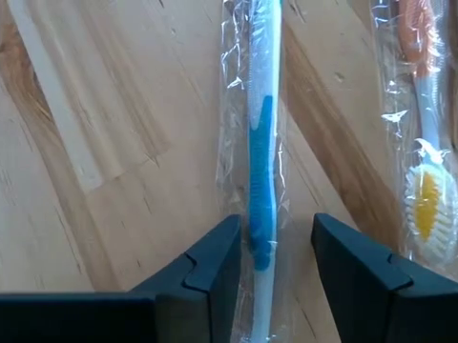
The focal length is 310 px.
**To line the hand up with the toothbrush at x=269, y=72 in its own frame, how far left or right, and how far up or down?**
Aligning the claw with the toothbrush at x=269, y=72 in gripper coordinates takes 0.5 cm to the left and 5.0 cm up.

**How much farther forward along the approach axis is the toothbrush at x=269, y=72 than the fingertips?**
For the fingertips to be even with the toothbrush at x=269, y=72, the arm must advance 2.0 cm.

